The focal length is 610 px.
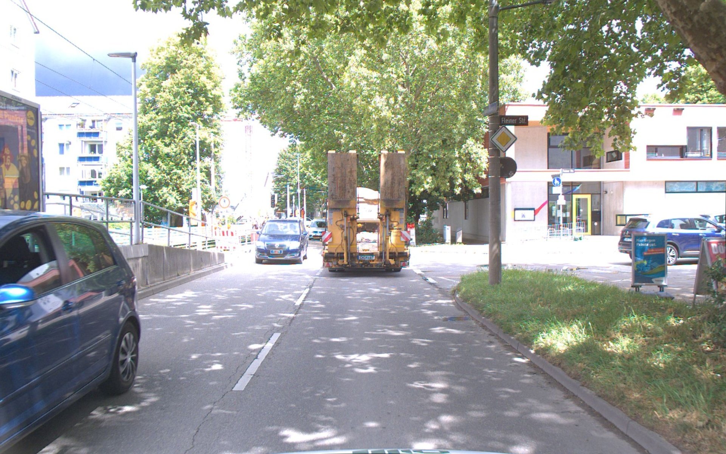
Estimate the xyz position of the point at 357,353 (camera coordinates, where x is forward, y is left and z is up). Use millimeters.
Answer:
(7304, 143, -1483)

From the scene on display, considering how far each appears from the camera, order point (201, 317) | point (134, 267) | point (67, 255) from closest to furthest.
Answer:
point (67, 255), point (134, 267), point (201, 317)

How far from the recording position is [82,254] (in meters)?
5.05

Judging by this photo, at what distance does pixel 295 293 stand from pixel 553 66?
705 cm

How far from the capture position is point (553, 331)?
7153mm

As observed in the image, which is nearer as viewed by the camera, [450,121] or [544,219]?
[450,121]

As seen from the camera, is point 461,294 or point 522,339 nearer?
point 522,339

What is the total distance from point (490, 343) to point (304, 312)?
391 cm

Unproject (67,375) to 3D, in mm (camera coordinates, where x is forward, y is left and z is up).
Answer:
(4328, 2137, -1031)

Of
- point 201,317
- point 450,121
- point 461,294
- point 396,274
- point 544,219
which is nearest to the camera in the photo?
point 201,317

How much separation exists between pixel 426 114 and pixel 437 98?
1.11 metres

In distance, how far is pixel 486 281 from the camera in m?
12.8

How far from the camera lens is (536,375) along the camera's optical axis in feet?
20.5

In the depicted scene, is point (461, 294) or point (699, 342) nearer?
point (699, 342)

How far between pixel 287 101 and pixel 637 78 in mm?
27105

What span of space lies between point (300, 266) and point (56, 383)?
17643mm

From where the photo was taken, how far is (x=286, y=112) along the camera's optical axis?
40.9m

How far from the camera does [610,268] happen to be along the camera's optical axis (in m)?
18.7

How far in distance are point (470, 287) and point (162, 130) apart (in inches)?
1949

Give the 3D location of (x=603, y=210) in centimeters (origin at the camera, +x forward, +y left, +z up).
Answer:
(3994, -1534, 79)

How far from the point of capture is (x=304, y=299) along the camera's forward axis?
12598 millimetres

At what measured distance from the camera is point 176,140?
5636 cm

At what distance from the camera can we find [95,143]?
74.7 m
